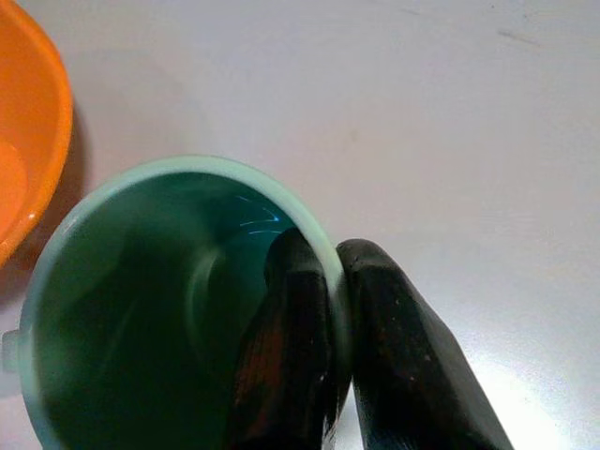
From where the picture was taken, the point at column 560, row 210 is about 19 centimetres away.
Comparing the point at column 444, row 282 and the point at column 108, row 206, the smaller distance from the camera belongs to the point at column 108, row 206.
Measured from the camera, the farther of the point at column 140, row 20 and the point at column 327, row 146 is the point at column 140, row 20.
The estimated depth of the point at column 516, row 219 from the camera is 18 centimetres.
